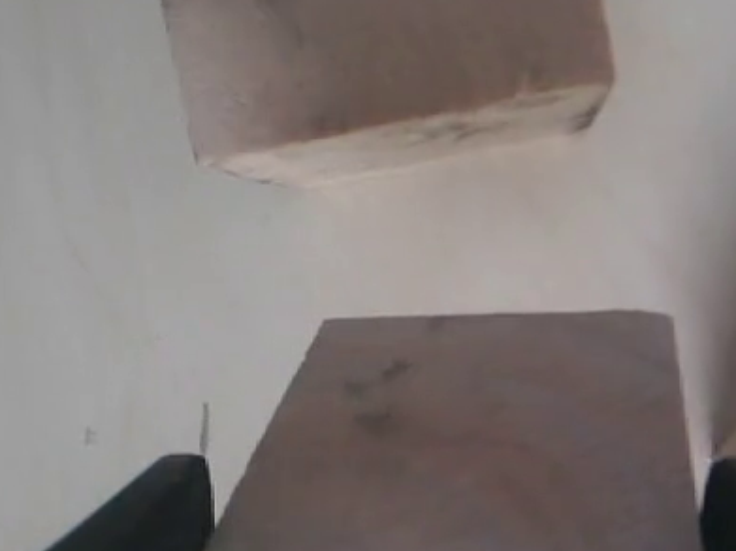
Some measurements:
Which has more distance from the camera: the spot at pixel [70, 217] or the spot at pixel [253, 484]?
The spot at pixel [70, 217]

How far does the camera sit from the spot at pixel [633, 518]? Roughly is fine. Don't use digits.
Ten centimetres

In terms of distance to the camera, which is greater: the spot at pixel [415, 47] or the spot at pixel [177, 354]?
The spot at pixel [177, 354]

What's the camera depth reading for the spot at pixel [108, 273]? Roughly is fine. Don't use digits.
Twenty-six centimetres

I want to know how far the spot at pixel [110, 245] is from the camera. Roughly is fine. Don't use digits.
Twenty-six centimetres

